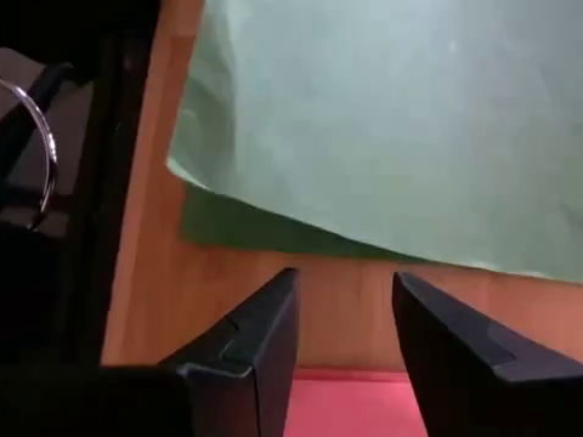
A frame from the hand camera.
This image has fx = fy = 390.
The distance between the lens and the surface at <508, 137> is 0.157 m.
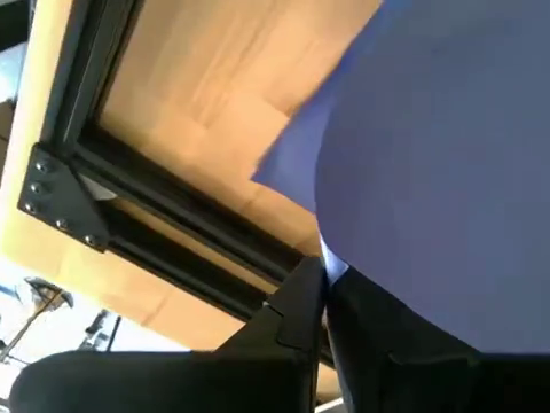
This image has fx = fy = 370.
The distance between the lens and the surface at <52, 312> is 1.524 m.
